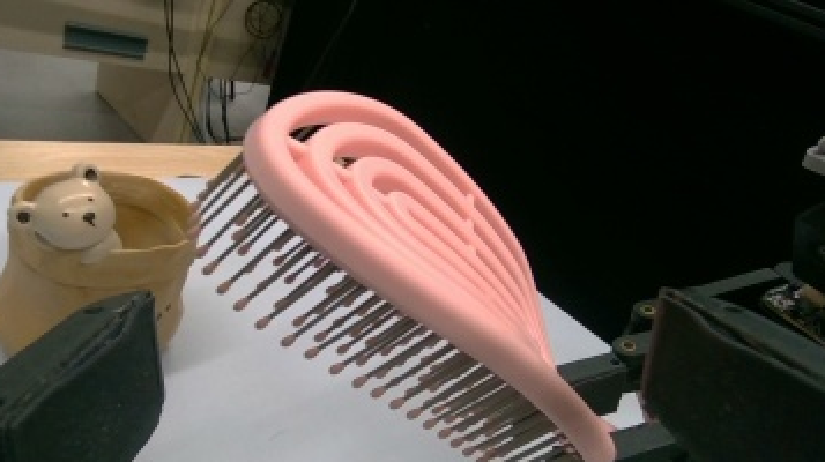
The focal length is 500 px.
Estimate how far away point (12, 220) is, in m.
0.177
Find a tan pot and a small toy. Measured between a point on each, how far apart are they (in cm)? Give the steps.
Tan pot: pixel (47, 285), depth ≈ 20.3 cm
Small toy: pixel (68, 215), depth ≈ 18.0 cm
Offset across the image ≈ 3.3 cm
Depth offset = 20.3 - 18.0 = 2.3 cm
Total distance = sqrt(offset across the image^2 + depth offset^2) = sqrt(3.3^2 + 2.3^2) = 4.0 cm
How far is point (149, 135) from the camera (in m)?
1.713
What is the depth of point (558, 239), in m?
1.197
